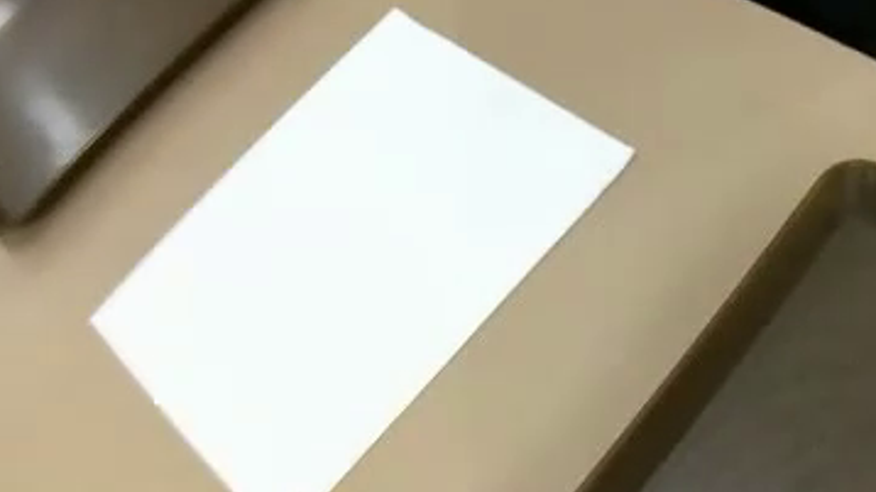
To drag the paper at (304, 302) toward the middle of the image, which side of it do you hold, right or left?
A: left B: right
B: right
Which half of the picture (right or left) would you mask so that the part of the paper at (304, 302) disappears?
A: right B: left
B: left
